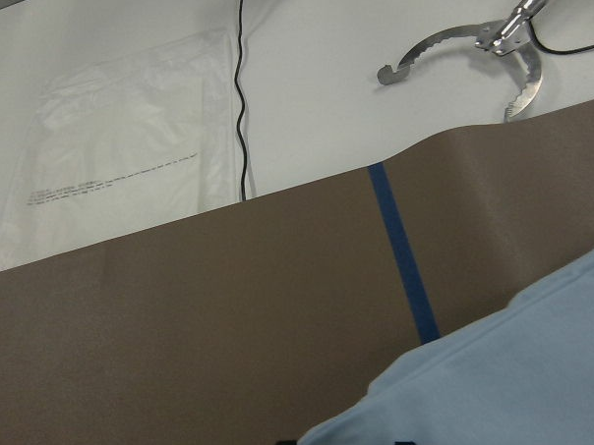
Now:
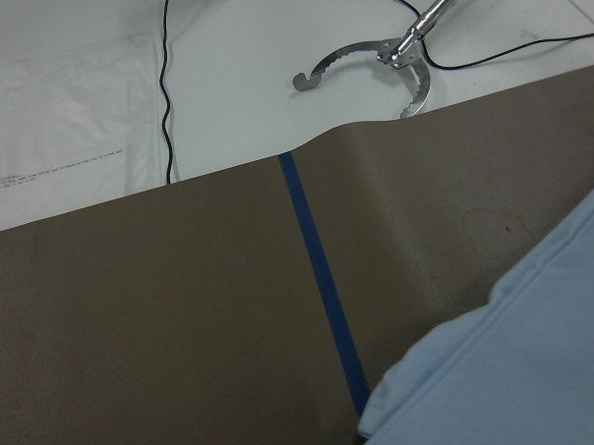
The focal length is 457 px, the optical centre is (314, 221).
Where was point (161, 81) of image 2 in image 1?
[236, 79]
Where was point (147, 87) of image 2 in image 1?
[221, 87]
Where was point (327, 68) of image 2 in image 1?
[417, 58]
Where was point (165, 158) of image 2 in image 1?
[240, 163]
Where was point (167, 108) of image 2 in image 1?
[242, 108]
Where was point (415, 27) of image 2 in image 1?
[522, 6]
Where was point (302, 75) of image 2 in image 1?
[388, 67]
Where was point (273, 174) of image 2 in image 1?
[362, 188]
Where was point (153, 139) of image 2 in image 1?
[228, 142]
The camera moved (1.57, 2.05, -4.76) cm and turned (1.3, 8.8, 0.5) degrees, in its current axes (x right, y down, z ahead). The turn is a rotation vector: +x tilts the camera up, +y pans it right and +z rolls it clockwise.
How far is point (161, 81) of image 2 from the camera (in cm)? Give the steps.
In image 1: (236, 79)
Lens distortion: small
Corrected for the turn = (236, 79) rotated by (-1.3, -8.8, -0.5) degrees = (161, 86)
Shift in y = 86 - 81 = 5 px, too small to triangulate
Depth ≈ 58.2 cm
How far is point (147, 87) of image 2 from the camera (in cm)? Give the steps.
In image 1: (221, 87)
Lens distortion: small
Corrected for the turn = (221, 87) rotated by (-1.3, -8.8, -0.5) degrees = (145, 94)
Shift in y = 94 - 87 = 7 px, too small to triangulate
Depth ≈ 57.8 cm
